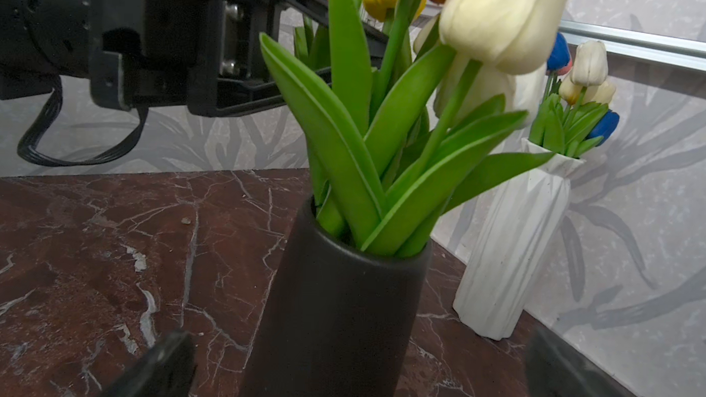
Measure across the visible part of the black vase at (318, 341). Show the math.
Real size ≈ 7.7 cm
Opposite edges: (258, 324), (401, 366)
Size in the image = √((401 - 258)² + (366 - 324)²) = 149 px
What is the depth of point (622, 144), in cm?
48.2
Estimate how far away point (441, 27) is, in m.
0.102
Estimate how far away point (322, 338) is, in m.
0.158
